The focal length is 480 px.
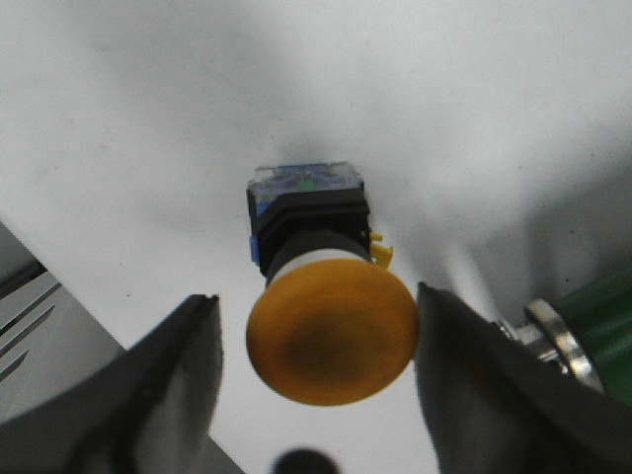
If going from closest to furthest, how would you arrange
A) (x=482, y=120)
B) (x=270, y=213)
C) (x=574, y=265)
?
(x=270, y=213) < (x=482, y=120) < (x=574, y=265)

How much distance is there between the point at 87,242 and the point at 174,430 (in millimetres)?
105

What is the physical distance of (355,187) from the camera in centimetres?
14.9

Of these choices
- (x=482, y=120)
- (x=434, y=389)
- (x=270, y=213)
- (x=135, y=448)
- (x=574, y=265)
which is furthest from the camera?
(x=574, y=265)

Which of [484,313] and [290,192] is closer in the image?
[290,192]

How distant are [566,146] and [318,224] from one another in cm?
9.9

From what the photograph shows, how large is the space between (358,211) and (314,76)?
1.86 inches

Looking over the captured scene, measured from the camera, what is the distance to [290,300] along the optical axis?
0.101m

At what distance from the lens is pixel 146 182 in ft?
0.536

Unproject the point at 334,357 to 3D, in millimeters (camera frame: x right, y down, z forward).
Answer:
(4, 31, 106)

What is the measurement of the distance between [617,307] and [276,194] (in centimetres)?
9.6

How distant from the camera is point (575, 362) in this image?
12.1cm

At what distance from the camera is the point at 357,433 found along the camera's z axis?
22.6 centimetres

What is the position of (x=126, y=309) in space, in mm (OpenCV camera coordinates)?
(-72, 36, 184)

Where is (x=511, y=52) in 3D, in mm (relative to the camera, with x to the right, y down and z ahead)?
(62, -52, 157)

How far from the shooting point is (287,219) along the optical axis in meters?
0.138

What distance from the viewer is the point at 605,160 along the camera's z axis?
17.8 centimetres

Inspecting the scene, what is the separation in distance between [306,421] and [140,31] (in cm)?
17.2

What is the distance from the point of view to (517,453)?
0.240 ft

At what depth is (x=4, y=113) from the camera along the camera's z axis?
149 millimetres

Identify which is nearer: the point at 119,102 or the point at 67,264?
the point at 119,102

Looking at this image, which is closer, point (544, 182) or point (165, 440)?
point (165, 440)

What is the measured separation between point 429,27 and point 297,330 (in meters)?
0.103
